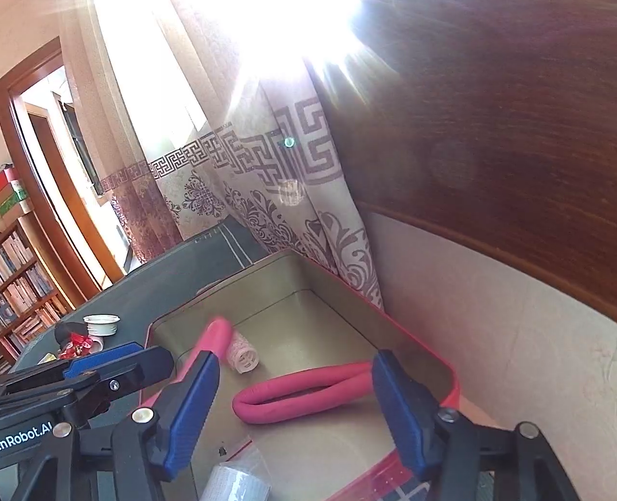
What distance is the point at (65, 142) from the camera at? (in mm) 2210
what's the gap in depth from the point at (192, 392) to the point at (319, 451)
(in mm) 79
What distance is the point at (287, 487) from the camera at? (in mm) 142
what depth is the point at (329, 490) at
(in mm) 134
Give the depth of the point at (458, 91) relative to the camera. (in mm) 82
camera to the point at (484, 221) distance pls
(in mm) 101
